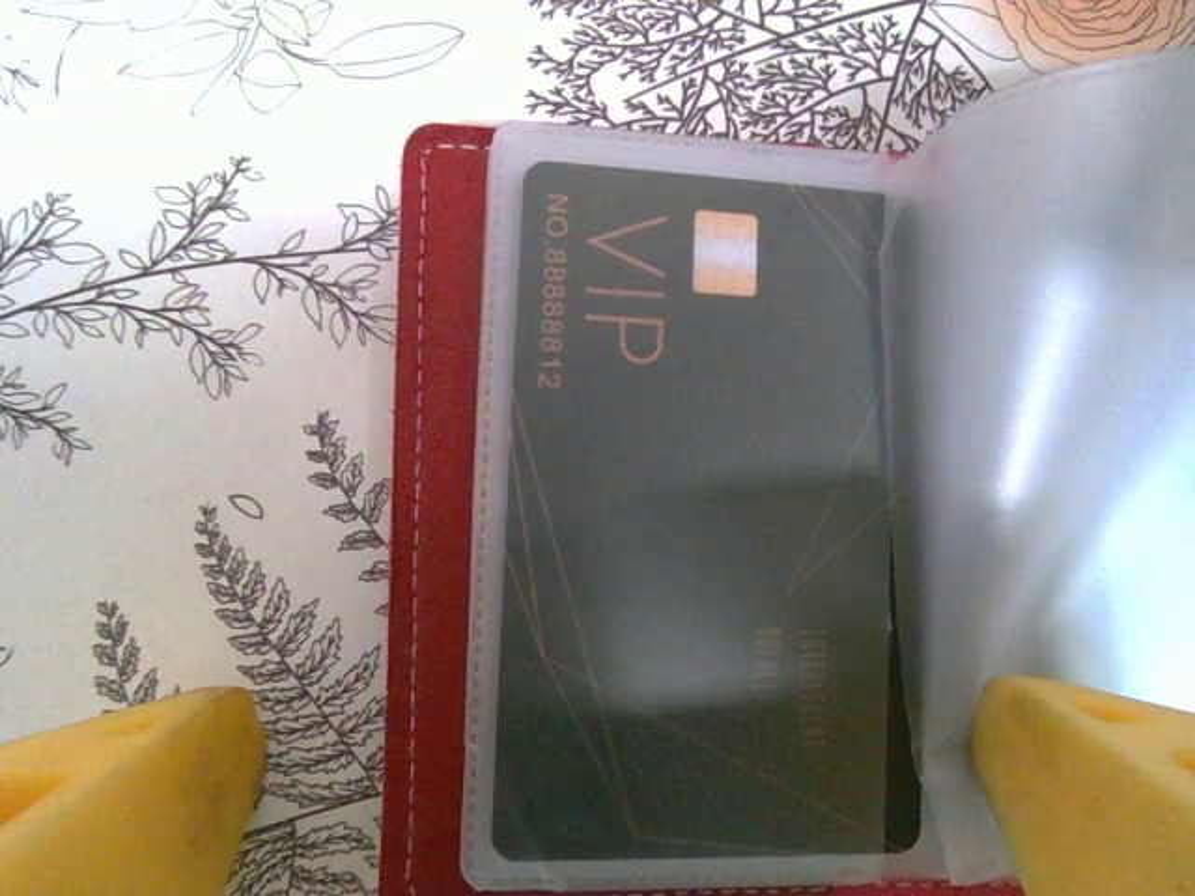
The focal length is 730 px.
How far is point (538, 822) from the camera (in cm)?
8.8
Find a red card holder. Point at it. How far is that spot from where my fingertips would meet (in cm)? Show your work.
Where the fingertips would meet: at (617, 715), depth ≈ 9.4 cm
Red card holder: at (445, 159), depth ≈ 9.7 cm
Forward = object depth - fingertip depth = 9.7 - 9.4 = 0.3 cm
Right of the fingertips ≈ -2.3 cm
Down from the fingertips ≈ -7.3 cm
Distance = √(forward² + right² + down²) = √(0.3² + (-2.3)² + (-7.3)²) = 7.7 cm
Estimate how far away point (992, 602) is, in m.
0.091
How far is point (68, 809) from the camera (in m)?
0.063
